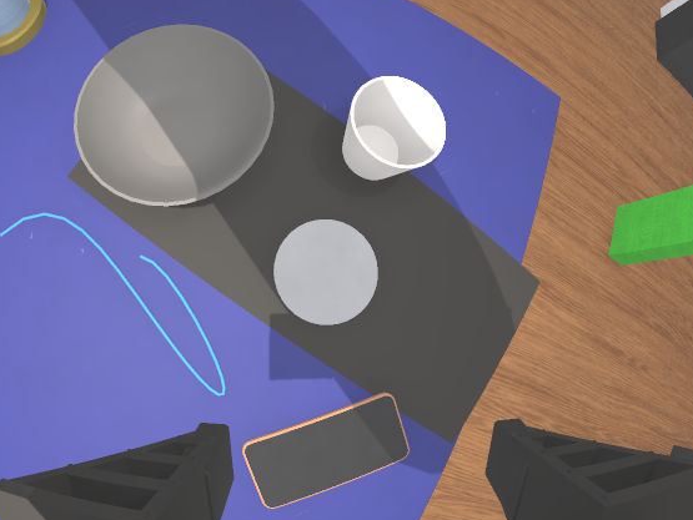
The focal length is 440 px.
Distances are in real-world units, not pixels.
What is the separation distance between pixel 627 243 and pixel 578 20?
3.486ft

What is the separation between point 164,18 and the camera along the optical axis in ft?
1.262

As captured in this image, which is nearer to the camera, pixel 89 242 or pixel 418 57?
pixel 89 242

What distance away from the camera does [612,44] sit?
1654 millimetres

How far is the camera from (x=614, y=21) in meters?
1.698

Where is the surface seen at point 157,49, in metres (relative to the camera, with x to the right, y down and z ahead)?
(-0.172, -0.196, 0.344)

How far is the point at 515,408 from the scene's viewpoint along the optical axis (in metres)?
1.278

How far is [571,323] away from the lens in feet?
4.501

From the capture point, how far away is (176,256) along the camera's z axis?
365 mm

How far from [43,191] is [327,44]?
32.6cm

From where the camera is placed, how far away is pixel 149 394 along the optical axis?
1.132ft

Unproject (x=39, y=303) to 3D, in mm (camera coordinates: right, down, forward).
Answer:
(-278, 39, 326)

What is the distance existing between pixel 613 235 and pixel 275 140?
152.8cm

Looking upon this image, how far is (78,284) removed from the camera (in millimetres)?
339

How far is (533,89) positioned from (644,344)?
1497 mm

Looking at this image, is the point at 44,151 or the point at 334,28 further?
the point at 334,28
